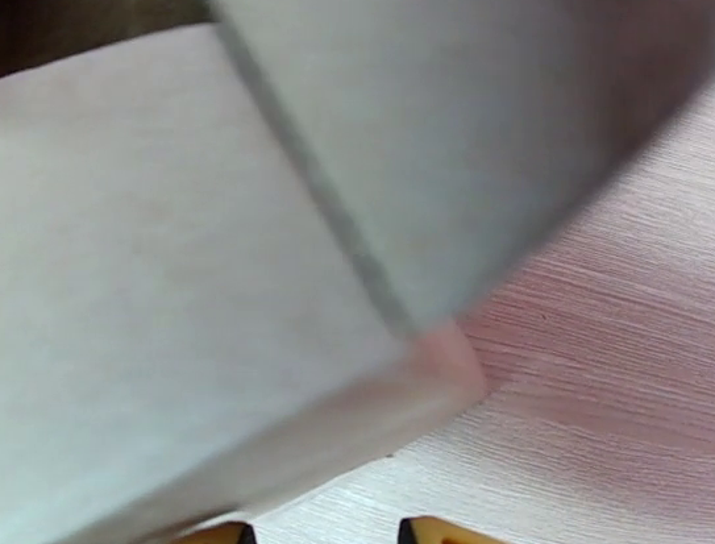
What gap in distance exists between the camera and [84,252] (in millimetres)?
48

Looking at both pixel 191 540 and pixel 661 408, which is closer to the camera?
pixel 191 540

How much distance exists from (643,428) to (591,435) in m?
0.021

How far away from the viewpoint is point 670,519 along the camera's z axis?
166 millimetres

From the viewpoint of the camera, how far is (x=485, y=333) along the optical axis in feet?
0.662

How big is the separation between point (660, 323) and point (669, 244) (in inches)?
1.27

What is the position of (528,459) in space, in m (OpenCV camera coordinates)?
(0.063, 0.067, 0.186)

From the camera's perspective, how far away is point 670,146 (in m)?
0.204

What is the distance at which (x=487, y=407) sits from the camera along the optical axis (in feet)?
0.637

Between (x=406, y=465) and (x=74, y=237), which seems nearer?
(x=74, y=237)

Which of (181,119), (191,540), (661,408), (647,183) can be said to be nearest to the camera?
(181,119)

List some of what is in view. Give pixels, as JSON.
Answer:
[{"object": "box", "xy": [102, 287]}]

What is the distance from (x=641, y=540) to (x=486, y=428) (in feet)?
0.260

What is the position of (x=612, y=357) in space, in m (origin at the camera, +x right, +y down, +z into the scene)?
(0.096, 0.032, 0.189)

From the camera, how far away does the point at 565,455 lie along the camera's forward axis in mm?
183

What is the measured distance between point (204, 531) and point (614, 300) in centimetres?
17.1

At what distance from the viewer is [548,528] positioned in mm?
177

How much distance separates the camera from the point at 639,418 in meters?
0.180
